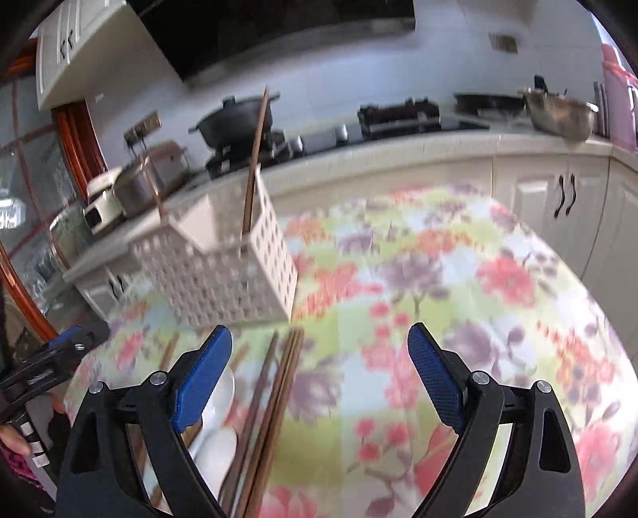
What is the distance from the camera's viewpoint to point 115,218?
2.485 ft

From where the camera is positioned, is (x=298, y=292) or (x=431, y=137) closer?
(x=298, y=292)

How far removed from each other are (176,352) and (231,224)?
0.176m

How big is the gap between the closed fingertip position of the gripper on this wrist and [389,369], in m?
0.092

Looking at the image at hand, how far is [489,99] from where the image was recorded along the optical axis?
1.854 ft

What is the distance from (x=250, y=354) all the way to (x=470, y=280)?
0.800ft

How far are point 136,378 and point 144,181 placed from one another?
27.57 inches

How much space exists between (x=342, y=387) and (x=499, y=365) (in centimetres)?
13.2

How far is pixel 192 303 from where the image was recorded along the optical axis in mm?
246

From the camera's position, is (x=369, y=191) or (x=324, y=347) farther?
(x=369, y=191)

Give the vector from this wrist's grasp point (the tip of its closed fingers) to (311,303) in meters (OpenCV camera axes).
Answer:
(-0.011, 0.009, 0.143)

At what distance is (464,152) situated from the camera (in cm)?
37.2

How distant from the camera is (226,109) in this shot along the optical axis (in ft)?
1.757

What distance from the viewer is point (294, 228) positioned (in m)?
0.441

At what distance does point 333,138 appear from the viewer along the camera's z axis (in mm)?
588

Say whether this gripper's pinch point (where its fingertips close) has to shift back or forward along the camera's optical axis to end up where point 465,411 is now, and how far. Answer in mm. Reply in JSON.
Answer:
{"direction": "back", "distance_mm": 72}

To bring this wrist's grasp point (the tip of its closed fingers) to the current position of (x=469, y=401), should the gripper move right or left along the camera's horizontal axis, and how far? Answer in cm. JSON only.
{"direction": "right", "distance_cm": 4.7}

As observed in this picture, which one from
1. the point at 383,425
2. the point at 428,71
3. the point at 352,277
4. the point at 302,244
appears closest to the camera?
the point at 383,425

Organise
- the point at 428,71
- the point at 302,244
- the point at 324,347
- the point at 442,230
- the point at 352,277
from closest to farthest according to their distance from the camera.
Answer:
the point at 324,347
the point at 352,277
the point at 442,230
the point at 302,244
the point at 428,71

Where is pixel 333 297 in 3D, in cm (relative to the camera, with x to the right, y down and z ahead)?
(1.4, 3.7, 27.2)

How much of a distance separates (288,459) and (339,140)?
1.790 ft

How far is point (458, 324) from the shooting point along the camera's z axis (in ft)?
0.639

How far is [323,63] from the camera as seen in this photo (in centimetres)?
72.0

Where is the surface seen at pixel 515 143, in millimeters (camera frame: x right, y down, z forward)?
(404, -249, 343)

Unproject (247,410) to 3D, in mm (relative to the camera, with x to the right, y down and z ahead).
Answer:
(-63, 128, 181)

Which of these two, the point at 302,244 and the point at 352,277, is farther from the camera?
the point at 302,244

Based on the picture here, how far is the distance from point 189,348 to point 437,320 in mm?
279
